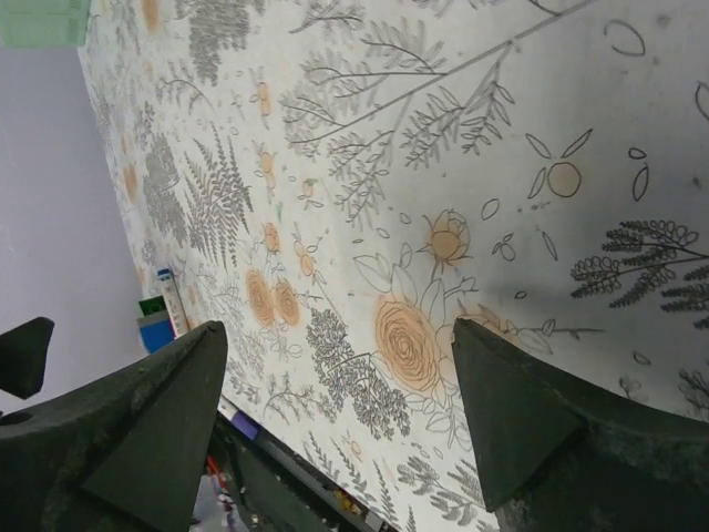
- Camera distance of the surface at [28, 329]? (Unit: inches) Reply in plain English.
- It's roughly 15.6 inches from the lens.
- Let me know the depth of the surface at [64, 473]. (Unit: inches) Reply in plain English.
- Approximately 2.5 inches.
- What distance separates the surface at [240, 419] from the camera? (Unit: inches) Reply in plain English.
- It's roughly 17.5 inches from the lens.
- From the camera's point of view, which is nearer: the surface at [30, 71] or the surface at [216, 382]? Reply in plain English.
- Going with the surface at [216, 382].
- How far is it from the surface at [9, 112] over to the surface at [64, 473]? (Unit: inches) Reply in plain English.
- About 31.7 inches.
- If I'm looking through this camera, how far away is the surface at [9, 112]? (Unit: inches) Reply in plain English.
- About 26.6 inches.
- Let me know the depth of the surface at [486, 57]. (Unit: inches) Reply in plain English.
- 5.3 inches from the camera.
